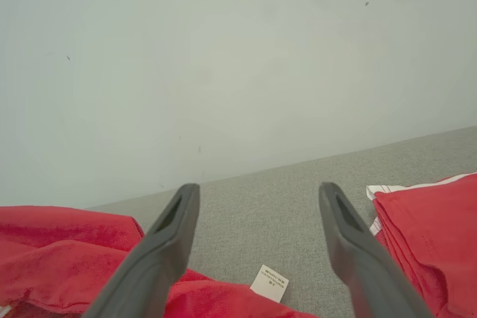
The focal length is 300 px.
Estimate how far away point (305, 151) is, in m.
0.634
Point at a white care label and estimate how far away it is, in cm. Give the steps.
Position in the image: (270, 283)
Edge pixels: (256, 276), (284, 292)
Span in the image = sqrt((284 - 256)^2 + (292 - 276)^2) = 32 px
Real span ≈ 2.8 cm
Distance = focal length * real span / span in the image = 300 * 2.8 / 32 = 26.2 cm
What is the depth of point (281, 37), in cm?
54.4
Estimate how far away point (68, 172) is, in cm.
67.9
